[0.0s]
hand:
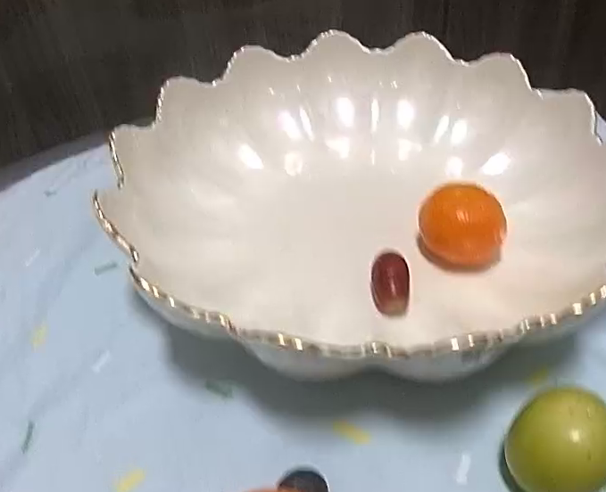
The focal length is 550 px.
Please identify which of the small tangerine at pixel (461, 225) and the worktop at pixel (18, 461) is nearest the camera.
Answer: The worktop
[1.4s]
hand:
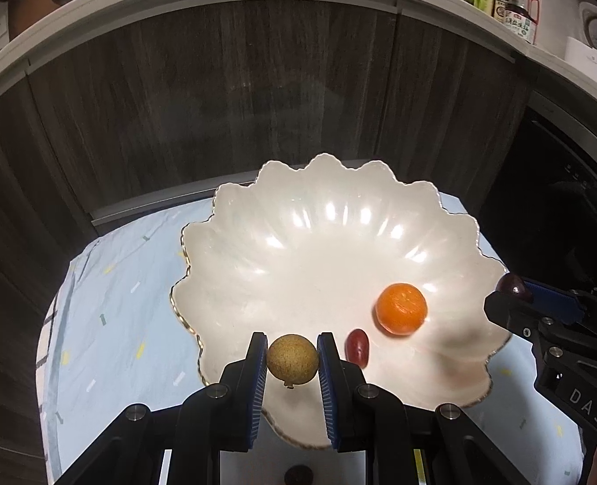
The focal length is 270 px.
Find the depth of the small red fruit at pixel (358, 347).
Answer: 197 mm
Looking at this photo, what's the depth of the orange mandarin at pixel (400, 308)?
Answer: 205 mm
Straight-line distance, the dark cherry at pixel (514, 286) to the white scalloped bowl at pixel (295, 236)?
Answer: 215 mm
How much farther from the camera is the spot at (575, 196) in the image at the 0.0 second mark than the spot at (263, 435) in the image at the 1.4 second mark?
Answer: 128 mm
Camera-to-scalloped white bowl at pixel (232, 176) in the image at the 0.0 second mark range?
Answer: 346 mm
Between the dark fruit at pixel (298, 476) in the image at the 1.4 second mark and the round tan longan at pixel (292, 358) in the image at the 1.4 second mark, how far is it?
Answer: 123 mm
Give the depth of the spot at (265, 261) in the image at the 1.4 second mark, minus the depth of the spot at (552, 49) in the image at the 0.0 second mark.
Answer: -356 mm
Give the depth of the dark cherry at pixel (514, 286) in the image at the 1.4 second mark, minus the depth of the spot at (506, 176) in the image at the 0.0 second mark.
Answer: -214 mm
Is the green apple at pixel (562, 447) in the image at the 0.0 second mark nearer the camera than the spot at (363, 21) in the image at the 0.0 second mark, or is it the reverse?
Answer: The green apple at pixel (562, 447) in the image at the 0.0 second mark
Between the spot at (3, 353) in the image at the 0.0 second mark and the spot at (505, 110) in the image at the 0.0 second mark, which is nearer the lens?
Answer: The spot at (3, 353) in the image at the 0.0 second mark
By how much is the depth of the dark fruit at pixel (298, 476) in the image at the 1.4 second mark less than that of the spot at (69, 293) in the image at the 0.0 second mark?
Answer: 165 mm
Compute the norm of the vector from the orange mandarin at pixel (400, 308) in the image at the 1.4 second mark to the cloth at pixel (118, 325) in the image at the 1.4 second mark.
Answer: 263 mm
